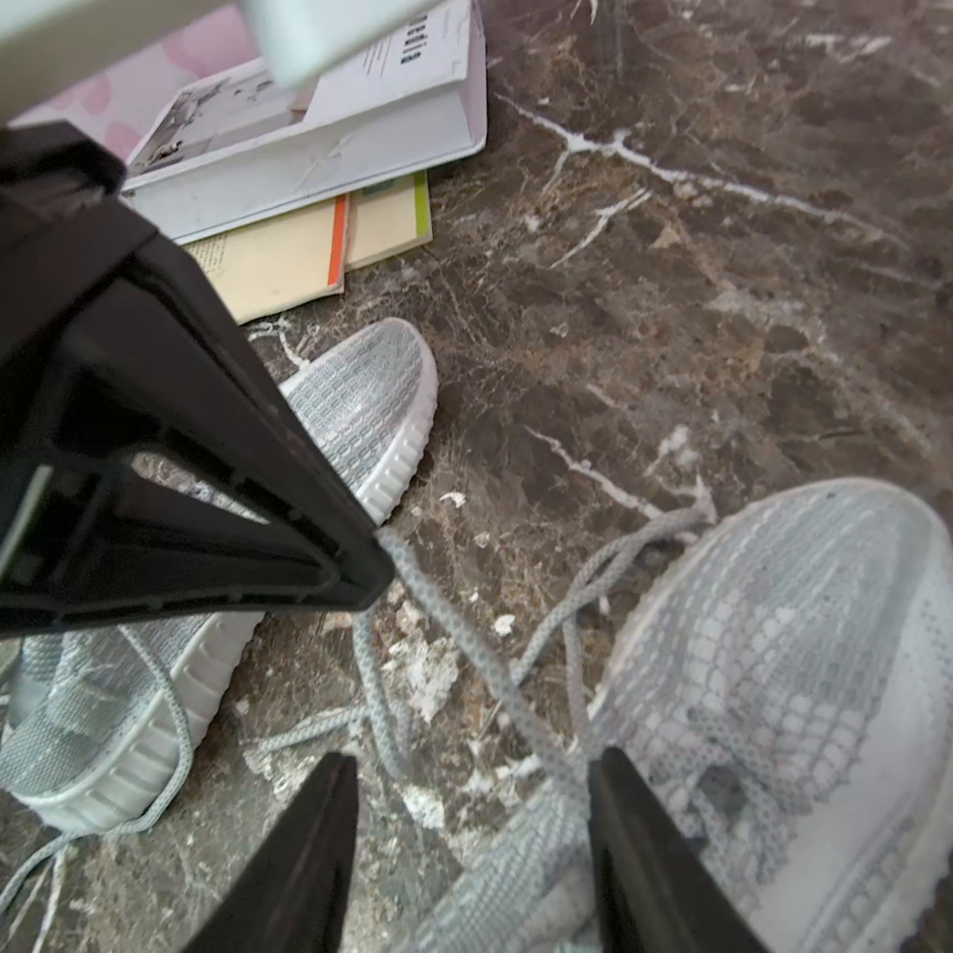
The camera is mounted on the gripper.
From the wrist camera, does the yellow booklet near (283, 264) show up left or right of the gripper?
left
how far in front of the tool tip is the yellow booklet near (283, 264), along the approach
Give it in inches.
approx. 12.5 inches
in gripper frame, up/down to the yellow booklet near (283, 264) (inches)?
up: 1.9 inches
